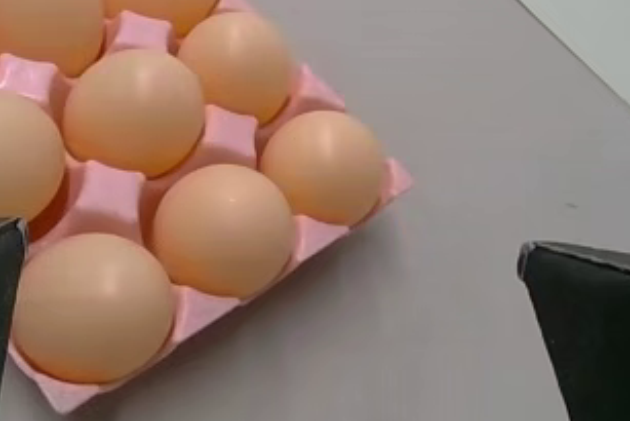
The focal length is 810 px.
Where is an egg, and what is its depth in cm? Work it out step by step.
Position in the image: (95, 298)
Endpoints: (93, 235), (93, 383)
Size in the image = 383 - 235 = 148 px
Real size ≈ 3.8 cm
Distance from the camera = focal length * real size / size in the image = 810 * 3.8 / 148 = 20.8 cm
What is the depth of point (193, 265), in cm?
21.9
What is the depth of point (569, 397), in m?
0.09
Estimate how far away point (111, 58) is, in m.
0.25
